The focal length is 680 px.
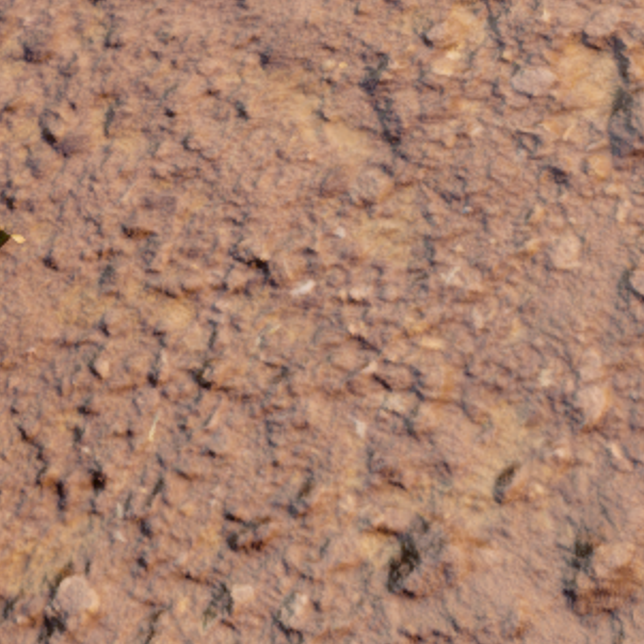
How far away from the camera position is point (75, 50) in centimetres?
430

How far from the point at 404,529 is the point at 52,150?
2.93 meters

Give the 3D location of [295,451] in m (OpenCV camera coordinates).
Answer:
(-0.11, 0.55, 3.05)

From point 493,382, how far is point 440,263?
0.62 meters

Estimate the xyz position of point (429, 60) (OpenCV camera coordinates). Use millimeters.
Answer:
(592, -1439, 3610)

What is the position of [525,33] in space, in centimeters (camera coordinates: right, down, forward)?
(110, -157, 352)

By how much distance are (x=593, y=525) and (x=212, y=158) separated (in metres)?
2.59

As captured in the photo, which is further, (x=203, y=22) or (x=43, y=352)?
(x=203, y=22)

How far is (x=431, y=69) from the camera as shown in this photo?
3.59 metres

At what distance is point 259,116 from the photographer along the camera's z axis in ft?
12.3

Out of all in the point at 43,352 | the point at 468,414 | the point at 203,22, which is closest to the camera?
the point at 468,414

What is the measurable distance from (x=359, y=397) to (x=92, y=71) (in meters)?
2.72

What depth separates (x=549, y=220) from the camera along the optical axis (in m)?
3.13

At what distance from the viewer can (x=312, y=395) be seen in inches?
123

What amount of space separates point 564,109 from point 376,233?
114 cm

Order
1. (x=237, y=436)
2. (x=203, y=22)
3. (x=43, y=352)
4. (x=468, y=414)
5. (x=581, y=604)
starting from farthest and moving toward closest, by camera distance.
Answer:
(x=203, y=22) > (x=43, y=352) > (x=237, y=436) > (x=468, y=414) > (x=581, y=604)

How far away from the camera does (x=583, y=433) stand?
2.79 meters

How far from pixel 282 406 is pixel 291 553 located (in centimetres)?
62

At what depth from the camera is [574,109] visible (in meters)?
3.30

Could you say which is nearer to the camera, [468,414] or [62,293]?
[468,414]

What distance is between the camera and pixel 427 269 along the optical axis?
3.19 metres

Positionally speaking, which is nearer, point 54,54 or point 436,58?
point 436,58

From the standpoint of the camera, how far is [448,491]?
2.84 metres
